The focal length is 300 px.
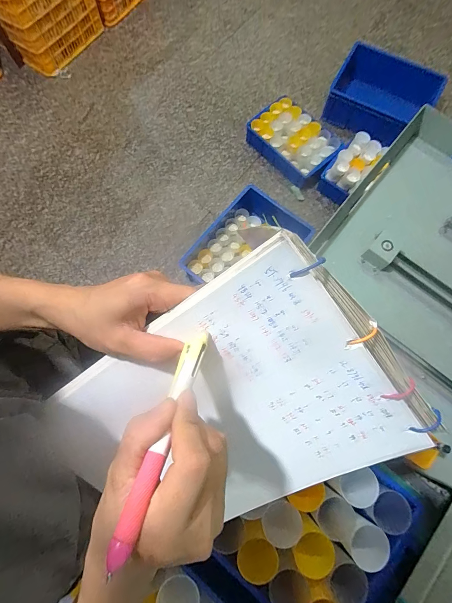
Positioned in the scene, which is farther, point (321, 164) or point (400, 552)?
point (321, 164)

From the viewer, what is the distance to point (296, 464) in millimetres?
276

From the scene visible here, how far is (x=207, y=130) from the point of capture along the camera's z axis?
1481 millimetres

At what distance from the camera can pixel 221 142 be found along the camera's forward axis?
1474mm

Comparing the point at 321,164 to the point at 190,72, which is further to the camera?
the point at 190,72

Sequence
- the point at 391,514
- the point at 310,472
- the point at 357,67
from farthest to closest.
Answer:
the point at 357,67
the point at 391,514
the point at 310,472

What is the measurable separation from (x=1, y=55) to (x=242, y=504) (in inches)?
87.13

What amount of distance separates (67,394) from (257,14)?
2127 millimetres

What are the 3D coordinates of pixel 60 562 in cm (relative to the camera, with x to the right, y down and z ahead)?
(-12.4, 19.6, 22.7)

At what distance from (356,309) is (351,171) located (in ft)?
4.173

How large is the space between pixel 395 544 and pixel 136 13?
7.776 feet

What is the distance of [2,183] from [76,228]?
414 mm

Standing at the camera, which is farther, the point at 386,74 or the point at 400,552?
the point at 386,74

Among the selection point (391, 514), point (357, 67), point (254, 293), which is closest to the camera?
point (254, 293)

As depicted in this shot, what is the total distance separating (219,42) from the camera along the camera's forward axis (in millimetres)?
1617

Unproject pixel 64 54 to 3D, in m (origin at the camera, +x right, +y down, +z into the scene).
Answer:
(-0.818, -1.252, 1.535)

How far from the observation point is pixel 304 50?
1.579 meters

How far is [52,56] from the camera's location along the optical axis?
1504mm

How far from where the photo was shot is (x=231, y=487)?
0.294m

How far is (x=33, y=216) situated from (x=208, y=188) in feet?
2.637

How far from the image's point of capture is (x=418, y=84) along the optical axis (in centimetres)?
134.7

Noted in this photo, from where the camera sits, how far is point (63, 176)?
1.402 m

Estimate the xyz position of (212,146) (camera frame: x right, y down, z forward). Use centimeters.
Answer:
(-6.5, -75.2, 146.8)
